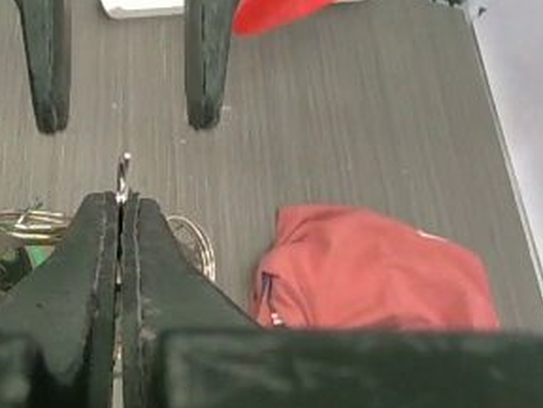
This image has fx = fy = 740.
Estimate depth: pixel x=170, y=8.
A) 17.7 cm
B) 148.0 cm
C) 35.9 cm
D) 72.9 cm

D)

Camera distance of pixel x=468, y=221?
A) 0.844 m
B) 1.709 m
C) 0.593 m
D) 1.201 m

A)

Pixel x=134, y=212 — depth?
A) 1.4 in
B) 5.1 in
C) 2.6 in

B)

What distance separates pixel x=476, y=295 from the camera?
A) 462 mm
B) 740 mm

B)

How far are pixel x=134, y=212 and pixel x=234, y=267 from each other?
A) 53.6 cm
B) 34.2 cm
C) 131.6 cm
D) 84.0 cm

A)

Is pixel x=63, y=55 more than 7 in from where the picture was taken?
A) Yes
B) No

B)

